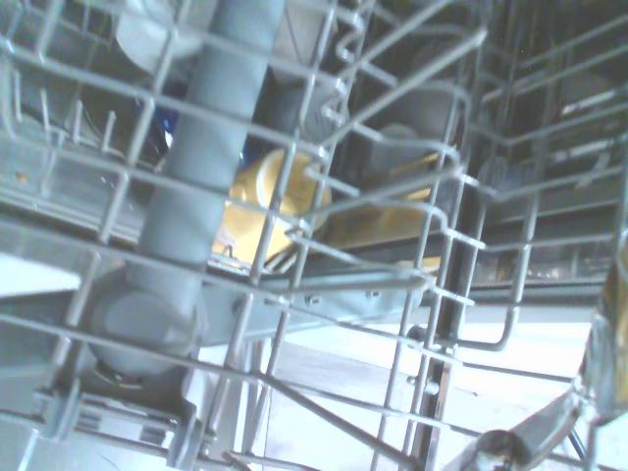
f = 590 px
How far does pixel (177, 216) lie from the point of view of this shot? Give it in cm. -> 22.1
Depth estimate for pixel (188, 220), please. Give it in cm. -> 22.1
distance camera pixel (200, 126)
Give it in cm. -> 22.6
What depth would a depth sensor at the camera report for pixel (188, 197)? Give it in cm. -> 22.2
how far pixel (200, 126) from pixel (188, 197)
Give it in cm. -> 2.8
